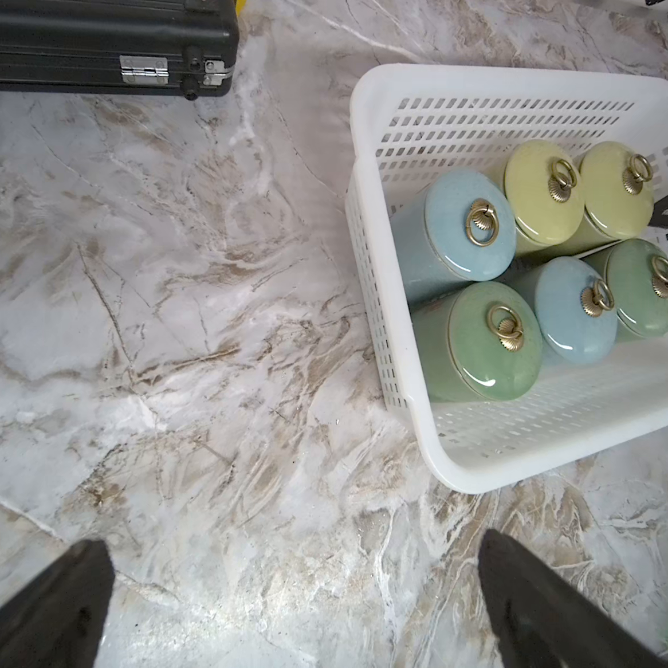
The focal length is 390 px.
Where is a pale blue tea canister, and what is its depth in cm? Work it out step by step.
Pixel: (452, 227)
Endpoints: (434, 180), (469, 284)
Size in the image = √((469 − 434)² + (284 − 180)²) = 110 px
Actual size ≈ 7.2 cm
Depth = focal length × actual size / size in the image = 390 × 7.2 / 110 = 25.5 cm
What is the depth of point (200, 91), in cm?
31.1
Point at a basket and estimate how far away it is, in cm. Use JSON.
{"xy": [433, 117], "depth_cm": 28.5}
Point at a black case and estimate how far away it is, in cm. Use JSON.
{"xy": [82, 36], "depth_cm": 24.9}
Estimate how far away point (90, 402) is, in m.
0.270
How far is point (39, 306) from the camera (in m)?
0.269
